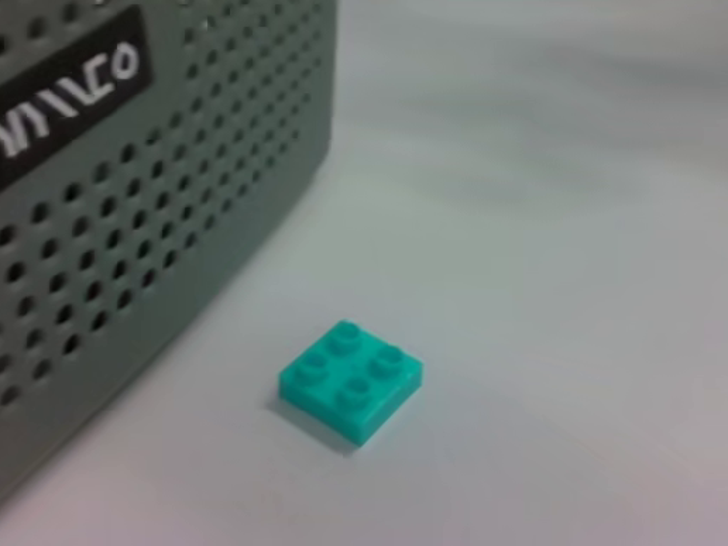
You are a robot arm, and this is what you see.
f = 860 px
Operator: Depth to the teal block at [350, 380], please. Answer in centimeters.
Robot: About 25.2 cm from the camera.
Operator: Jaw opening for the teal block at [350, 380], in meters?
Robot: About 0.032 m.
